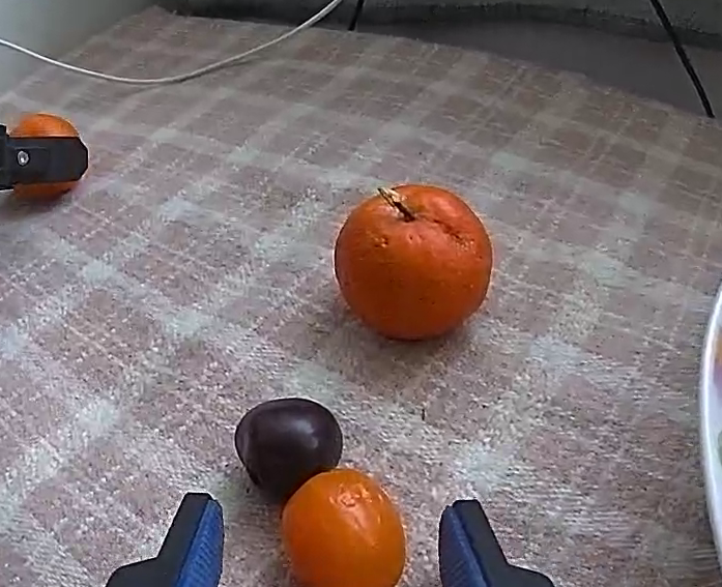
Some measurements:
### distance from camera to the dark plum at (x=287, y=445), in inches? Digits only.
5.2

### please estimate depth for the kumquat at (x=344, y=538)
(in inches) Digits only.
4.5

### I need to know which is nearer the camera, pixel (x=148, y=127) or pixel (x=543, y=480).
pixel (x=543, y=480)

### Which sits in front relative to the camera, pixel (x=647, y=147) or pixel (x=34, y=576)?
pixel (x=34, y=576)

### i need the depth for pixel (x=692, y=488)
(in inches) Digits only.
5.1

